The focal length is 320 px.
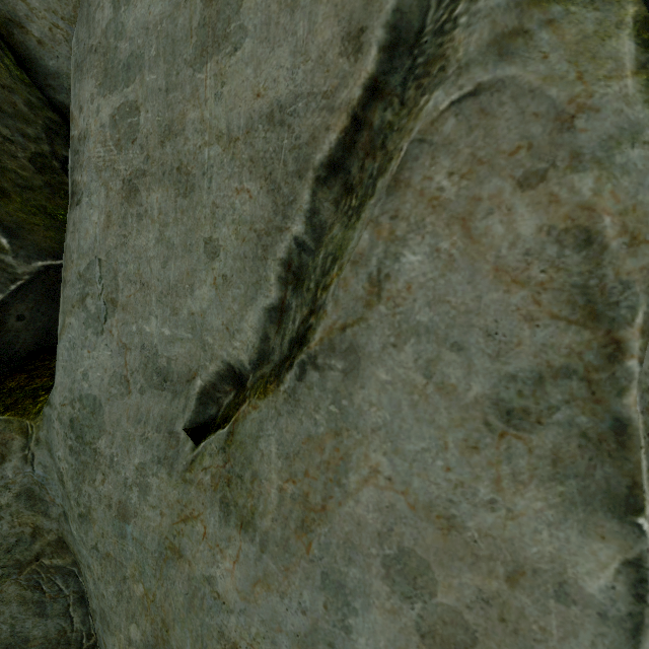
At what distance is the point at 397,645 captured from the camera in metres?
0.69

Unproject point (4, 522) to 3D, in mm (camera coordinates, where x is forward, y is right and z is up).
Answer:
(1428, -1408, -872)

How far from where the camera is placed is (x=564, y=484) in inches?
23.3

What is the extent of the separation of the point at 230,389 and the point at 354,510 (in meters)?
0.54

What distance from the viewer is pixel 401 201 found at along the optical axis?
0.71 meters

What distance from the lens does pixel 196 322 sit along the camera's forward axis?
3.51 ft

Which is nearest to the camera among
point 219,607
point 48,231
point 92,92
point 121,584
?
point 219,607

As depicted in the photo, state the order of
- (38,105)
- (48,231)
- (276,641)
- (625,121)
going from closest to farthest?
1. (625,121)
2. (276,641)
3. (48,231)
4. (38,105)

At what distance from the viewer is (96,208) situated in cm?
125

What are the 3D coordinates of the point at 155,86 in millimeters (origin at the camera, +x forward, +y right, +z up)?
(1076, -560, 789)

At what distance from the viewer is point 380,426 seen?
709 millimetres

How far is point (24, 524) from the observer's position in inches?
56.9

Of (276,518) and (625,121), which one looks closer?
(625,121)

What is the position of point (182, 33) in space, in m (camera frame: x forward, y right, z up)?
(1.01, -0.44, 0.90)

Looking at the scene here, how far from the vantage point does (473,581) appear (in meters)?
0.64

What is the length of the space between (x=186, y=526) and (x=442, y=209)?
1.13 m

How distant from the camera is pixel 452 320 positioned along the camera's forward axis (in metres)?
0.66

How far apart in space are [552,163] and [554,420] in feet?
1.56

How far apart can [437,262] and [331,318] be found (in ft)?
0.87

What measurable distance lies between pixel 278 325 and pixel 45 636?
2.03m

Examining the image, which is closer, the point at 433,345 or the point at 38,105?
the point at 433,345

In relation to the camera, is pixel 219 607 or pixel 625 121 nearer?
pixel 625 121

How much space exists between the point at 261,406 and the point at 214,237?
1.76 ft
